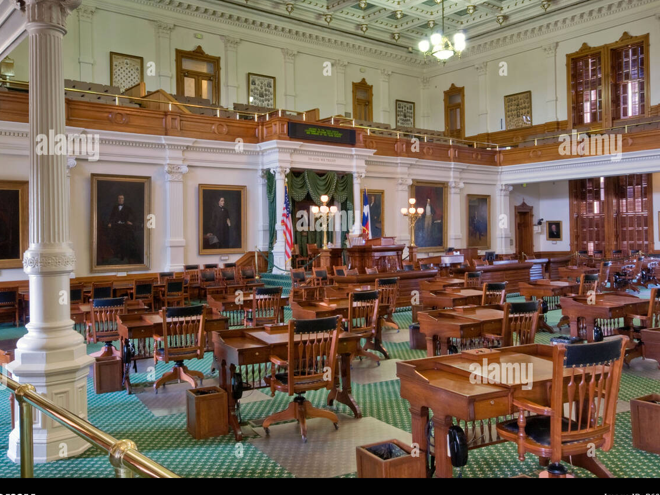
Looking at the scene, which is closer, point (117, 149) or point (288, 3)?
point (117, 149)

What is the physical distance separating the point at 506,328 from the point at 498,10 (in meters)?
21.9

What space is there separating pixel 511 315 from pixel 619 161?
16019mm

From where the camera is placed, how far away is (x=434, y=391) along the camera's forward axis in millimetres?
3476

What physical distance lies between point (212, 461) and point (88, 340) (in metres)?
5.80

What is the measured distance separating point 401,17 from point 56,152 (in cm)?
2232

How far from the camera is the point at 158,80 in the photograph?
2031 cm

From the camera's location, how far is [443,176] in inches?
870

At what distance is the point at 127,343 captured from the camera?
6.68 metres

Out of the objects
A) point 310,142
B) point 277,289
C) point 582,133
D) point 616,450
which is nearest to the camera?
point 616,450

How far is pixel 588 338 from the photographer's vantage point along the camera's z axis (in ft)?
24.6

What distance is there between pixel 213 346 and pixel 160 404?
0.95 metres

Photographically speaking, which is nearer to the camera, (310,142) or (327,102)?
(310,142)

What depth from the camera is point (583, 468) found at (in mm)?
4170

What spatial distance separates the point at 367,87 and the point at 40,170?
22507 mm

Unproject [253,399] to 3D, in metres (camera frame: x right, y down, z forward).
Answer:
(-0.88, 1.74, 6.39)

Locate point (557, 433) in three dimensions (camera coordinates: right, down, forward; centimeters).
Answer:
(130, 107, 321)

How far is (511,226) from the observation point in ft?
80.5

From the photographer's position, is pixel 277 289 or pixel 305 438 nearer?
pixel 305 438

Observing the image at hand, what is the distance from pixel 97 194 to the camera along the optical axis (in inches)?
577

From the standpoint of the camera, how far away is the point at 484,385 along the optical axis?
11.4 ft

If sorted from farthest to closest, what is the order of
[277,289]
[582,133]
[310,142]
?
[582,133] > [310,142] > [277,289]

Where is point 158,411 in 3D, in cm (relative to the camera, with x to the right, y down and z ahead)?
(-184, 176, 597)
